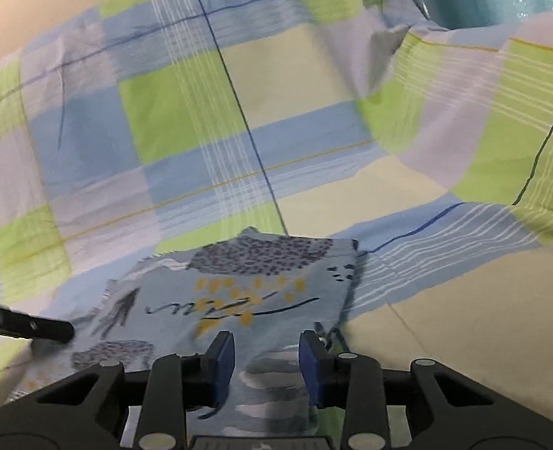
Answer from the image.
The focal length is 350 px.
Quick one: depth of the spot at (536, 364)?
122 millimetres.

Given 300 millimetres, is the spot at (396, 101) nearer the camera than that?
Nope.

Compute the depth of the spot at (80, 314) in camera coordinates.
330 millimetres.

Depth check: is the spot at (258, 241) in front of the spot at (388, 186) from the camera's point of view?
Yep.

Depth to the spot at (132, 145), please.
498 millimetres.

I want to know how far the spot at (194, 165) is from the camera.
513 millimetres.

